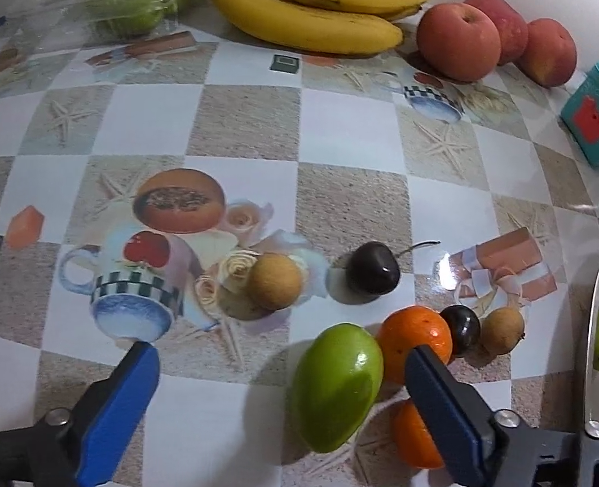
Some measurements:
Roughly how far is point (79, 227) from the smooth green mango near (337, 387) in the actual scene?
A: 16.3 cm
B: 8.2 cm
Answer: A: 16.3 cm
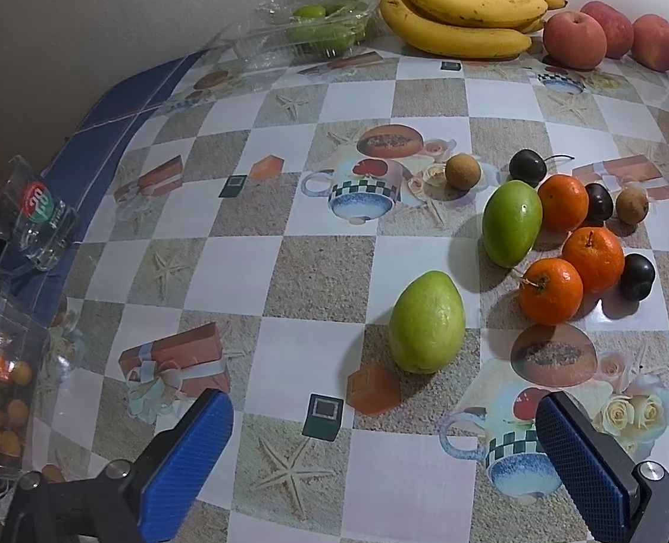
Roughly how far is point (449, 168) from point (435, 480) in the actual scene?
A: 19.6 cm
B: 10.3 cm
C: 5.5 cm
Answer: A: 19.6 cm
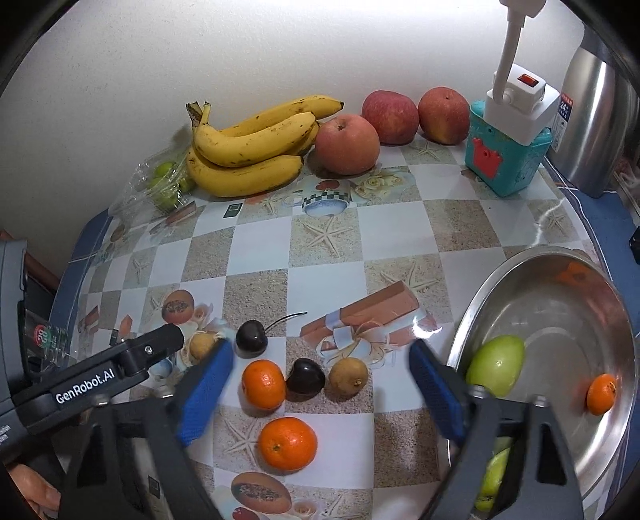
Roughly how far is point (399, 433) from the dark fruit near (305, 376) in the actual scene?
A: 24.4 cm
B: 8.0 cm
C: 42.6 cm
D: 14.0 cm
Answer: B: 8.0 cm
